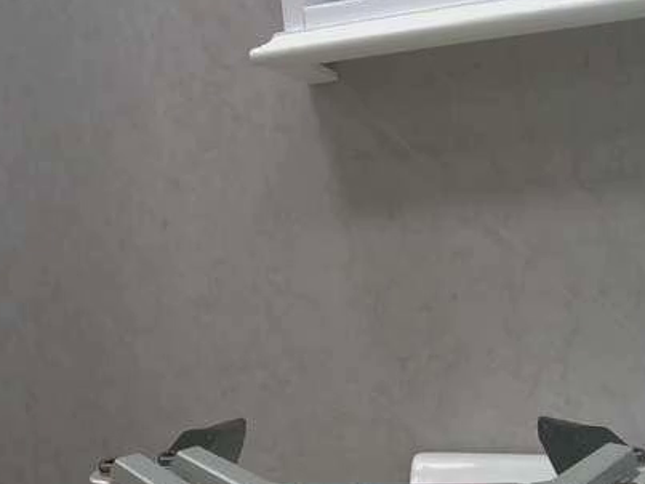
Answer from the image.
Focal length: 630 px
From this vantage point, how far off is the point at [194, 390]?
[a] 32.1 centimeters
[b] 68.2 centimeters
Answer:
[b] 68.2 centimeters
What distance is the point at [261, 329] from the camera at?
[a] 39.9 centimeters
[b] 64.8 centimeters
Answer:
[b] 64.8 centimeters
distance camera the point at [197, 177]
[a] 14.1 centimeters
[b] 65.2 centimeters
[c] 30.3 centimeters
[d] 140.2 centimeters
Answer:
[b] 65.2 centimeters
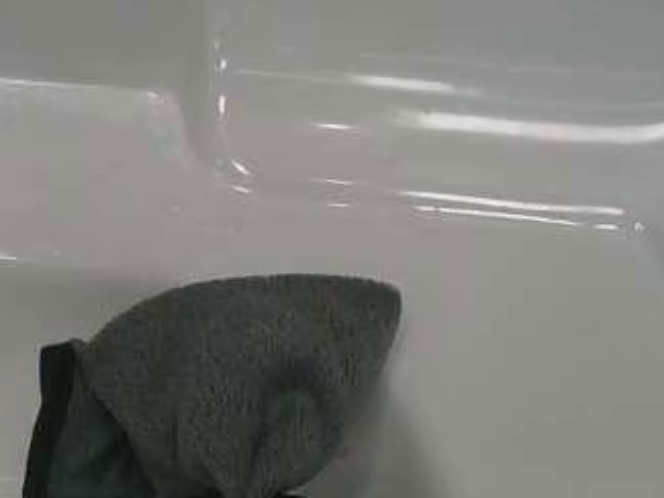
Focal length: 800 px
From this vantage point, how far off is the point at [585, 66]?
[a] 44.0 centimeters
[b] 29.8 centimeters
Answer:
[b] 29.8 centimeters
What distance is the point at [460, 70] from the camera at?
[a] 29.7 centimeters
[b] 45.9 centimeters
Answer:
[a] 29.7 centimeters
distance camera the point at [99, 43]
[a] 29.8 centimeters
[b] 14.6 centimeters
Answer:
[a] 29.8 centimeters
